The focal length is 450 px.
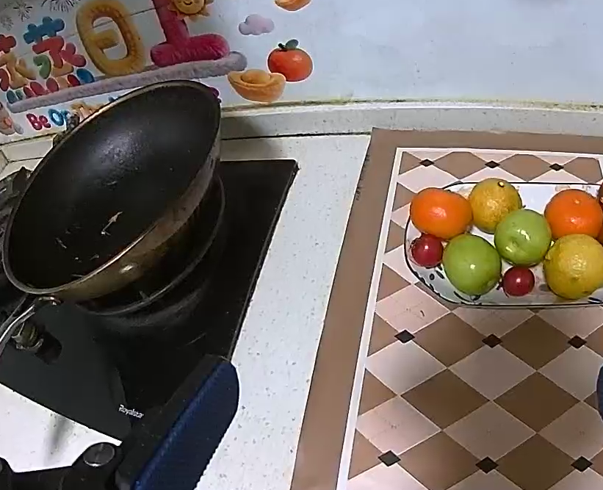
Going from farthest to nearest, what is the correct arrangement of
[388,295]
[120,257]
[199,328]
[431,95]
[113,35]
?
[113,35]
[431,95]
[199,328]
[388,295]
[120,257]

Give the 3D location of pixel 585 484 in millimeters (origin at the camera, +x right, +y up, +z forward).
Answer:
(223, -209, 284)

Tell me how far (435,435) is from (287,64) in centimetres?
48.3

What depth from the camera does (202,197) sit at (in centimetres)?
44.5

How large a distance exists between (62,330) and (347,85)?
1.676ft

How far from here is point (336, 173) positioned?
0.584m

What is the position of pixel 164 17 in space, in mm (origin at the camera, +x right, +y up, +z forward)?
(-208, 306, 553)

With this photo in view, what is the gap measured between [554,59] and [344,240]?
0.339 meters

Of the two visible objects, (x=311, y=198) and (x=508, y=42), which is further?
(x=311, y=198)

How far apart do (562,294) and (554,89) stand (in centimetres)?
28.8

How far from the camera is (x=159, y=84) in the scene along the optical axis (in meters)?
0.552

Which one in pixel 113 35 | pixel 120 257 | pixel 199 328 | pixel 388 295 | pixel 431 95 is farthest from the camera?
pixel 113 35

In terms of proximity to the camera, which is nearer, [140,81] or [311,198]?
[311,198]

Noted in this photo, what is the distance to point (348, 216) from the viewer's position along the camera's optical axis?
1.744 ft

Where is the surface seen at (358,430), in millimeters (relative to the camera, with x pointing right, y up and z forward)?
(45, -166, 380)

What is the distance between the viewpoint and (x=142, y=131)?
57.4cm

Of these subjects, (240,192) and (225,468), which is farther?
(240,192)

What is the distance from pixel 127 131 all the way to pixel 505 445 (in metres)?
0.581

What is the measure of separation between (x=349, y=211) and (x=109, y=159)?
0.343 meters

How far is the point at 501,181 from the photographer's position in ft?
1.374

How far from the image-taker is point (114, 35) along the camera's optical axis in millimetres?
596

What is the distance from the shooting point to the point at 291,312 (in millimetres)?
475

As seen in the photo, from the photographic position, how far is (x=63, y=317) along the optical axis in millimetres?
560
